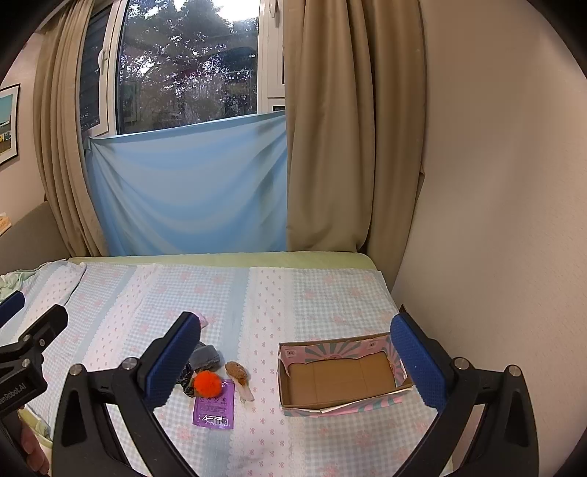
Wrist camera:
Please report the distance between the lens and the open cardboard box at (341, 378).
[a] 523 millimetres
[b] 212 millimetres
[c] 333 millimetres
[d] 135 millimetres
[a] 523 millimetres

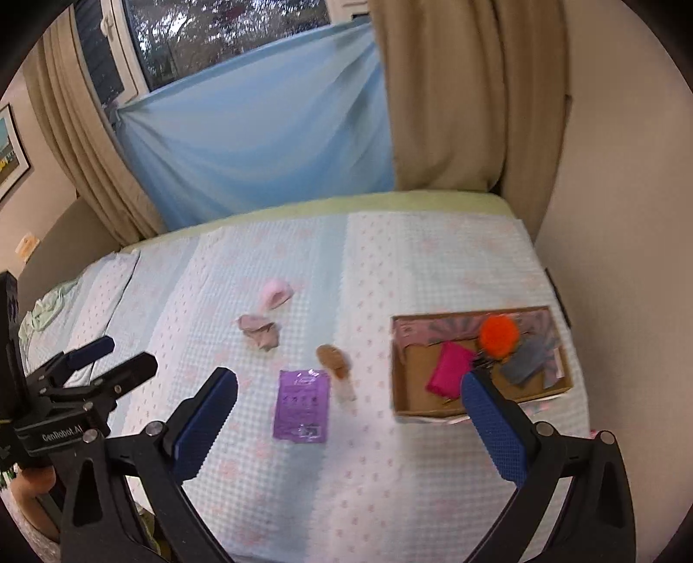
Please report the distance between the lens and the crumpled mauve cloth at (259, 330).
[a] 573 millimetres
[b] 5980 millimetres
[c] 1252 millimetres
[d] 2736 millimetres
[a] 573 millimetres

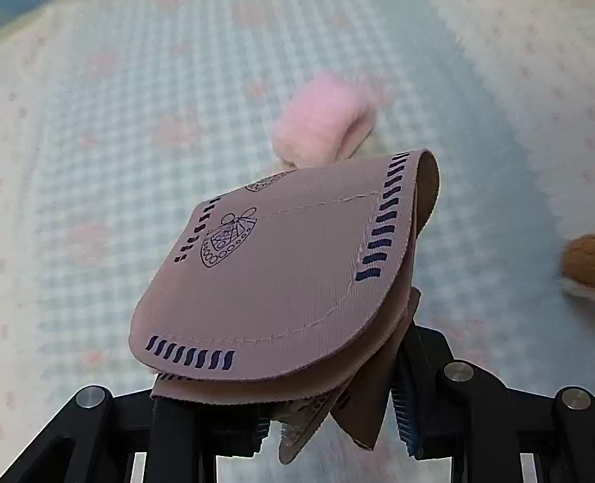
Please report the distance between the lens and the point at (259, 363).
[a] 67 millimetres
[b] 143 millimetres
[a] 67 millimetres

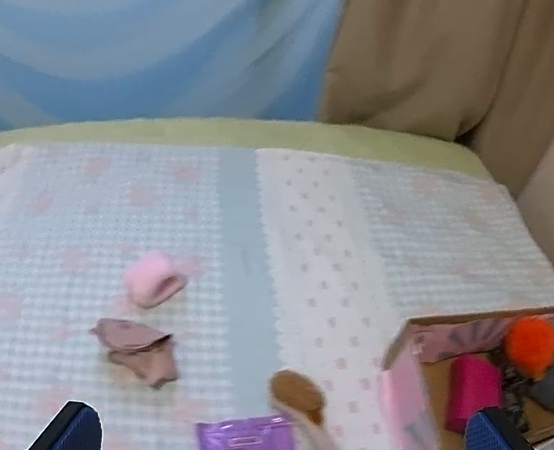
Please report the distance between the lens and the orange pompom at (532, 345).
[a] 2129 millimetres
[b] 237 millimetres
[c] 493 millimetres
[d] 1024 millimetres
[c] 493 millimetres

